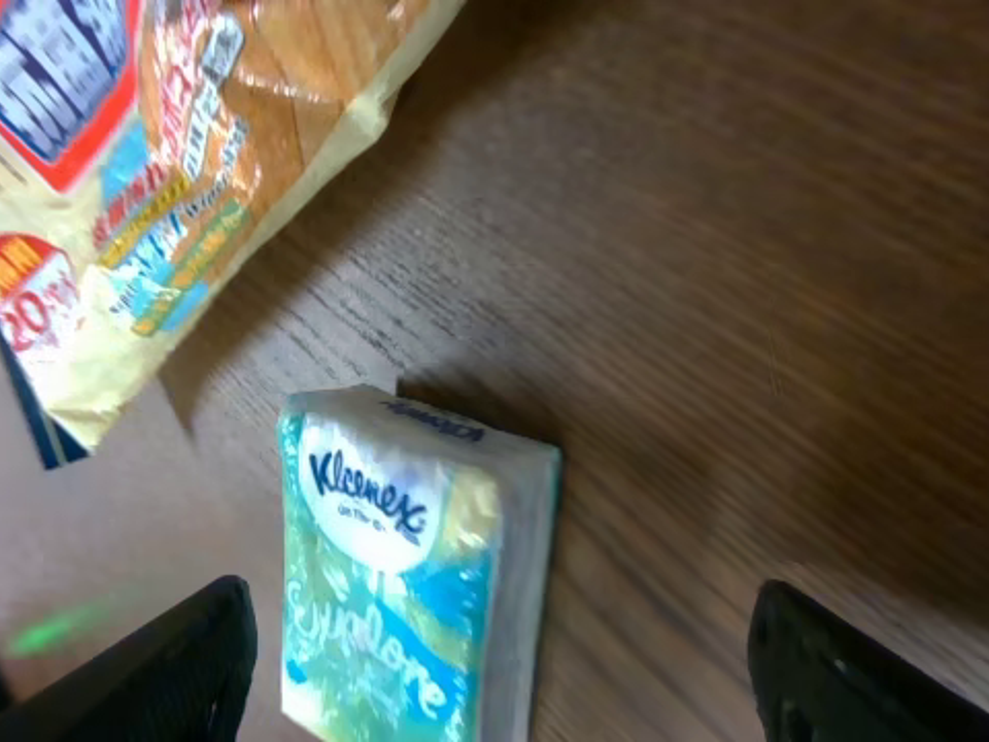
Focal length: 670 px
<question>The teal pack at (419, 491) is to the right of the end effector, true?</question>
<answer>no</answer>
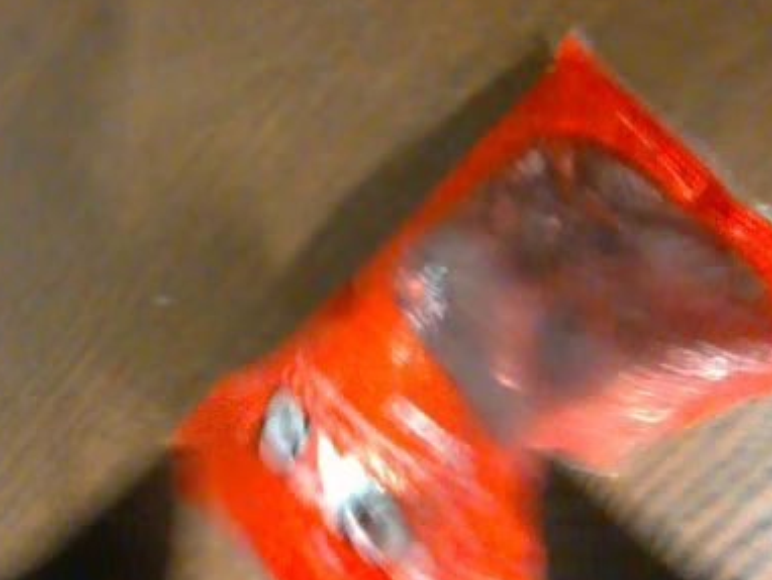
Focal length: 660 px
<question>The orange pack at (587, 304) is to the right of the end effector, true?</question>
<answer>yes</answer>
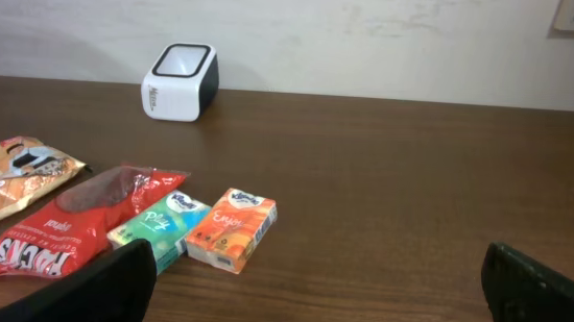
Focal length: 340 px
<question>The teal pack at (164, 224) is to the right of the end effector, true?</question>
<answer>no</answer>
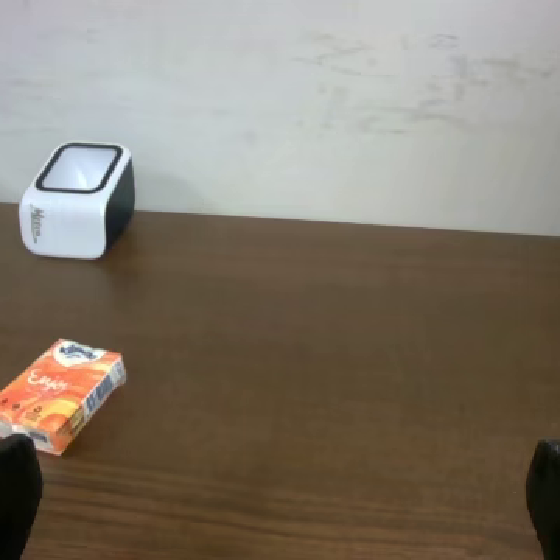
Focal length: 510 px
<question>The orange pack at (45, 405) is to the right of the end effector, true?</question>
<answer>no</answer>
